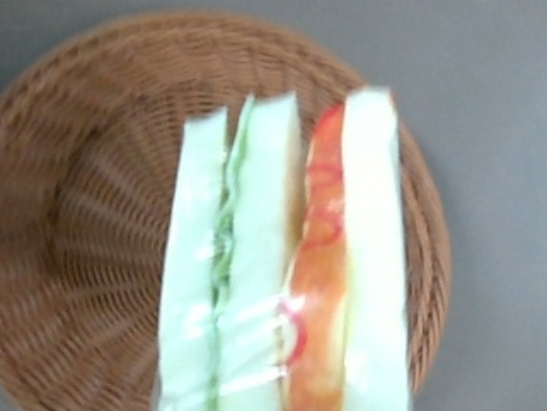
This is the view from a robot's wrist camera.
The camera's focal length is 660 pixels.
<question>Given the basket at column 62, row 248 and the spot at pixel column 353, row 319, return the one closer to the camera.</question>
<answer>the spot at pixel column 353, row 319</answer>
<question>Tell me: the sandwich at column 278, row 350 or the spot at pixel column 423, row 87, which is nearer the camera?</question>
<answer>the sandwich at column 278, row 350</answer>
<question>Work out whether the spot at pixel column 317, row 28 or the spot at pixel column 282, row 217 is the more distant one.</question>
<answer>the spot at pixel column 317, row 28</answer>
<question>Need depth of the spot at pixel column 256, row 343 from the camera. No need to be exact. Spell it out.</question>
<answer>thirteen centimetres</answer>
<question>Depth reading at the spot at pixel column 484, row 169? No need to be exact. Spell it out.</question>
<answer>forty-one centimetres</answer>
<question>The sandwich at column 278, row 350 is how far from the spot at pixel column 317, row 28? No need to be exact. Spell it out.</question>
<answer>thirty-two centimetres</answer>
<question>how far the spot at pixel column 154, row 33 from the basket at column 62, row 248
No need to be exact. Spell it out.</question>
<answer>sixteen centimetres</answer>
